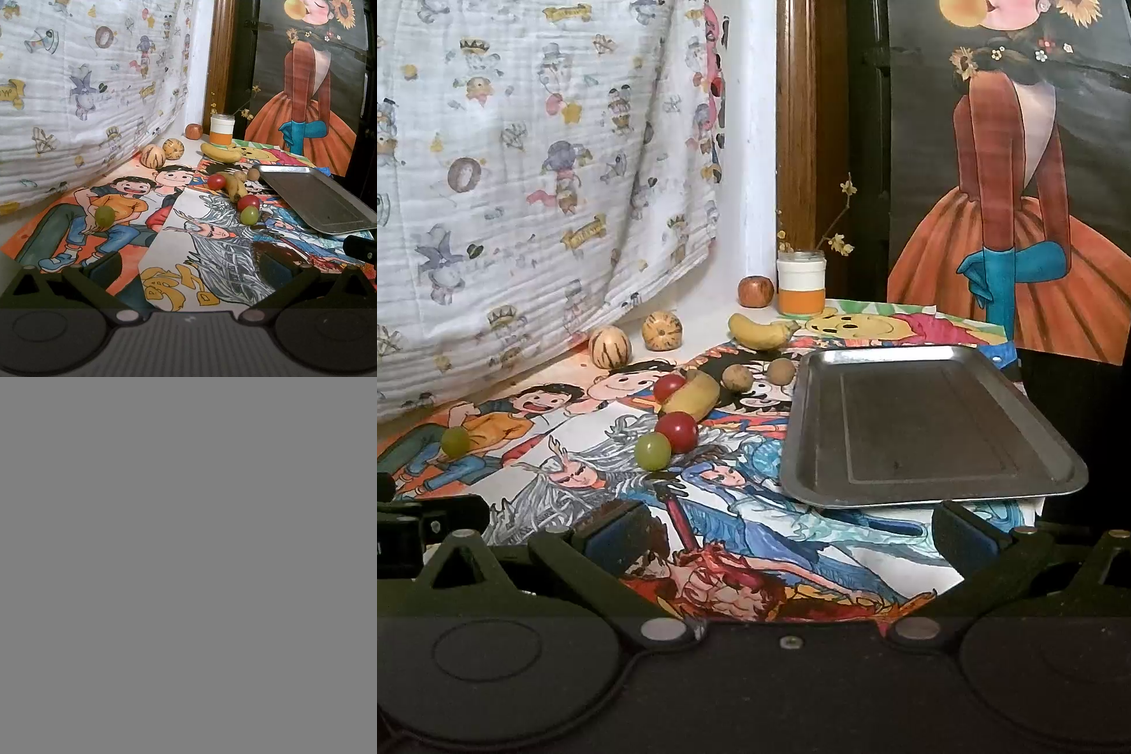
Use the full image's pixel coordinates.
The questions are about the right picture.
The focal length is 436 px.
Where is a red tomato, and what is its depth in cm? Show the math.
Pixel: (677, 431)
Edge pixels: (665, 414), (693, 449)
Apparent size = sqrt((693 - 665)^2 + (449 - 414)^2) = 45 px
Actual size: about 3.2 cm
Depth = focal length * actual size / apparent size = 436 * 3.2 / 45 = 31.0 cm
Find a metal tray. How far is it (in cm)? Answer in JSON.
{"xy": [914, 424], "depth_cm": 34.5}
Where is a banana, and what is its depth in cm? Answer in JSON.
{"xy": [693, 393], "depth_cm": 34.2}
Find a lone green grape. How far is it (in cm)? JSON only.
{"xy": [455, 440], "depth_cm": 27.4}
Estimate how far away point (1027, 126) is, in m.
0.690
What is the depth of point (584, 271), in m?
0.447
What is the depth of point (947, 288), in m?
0.906
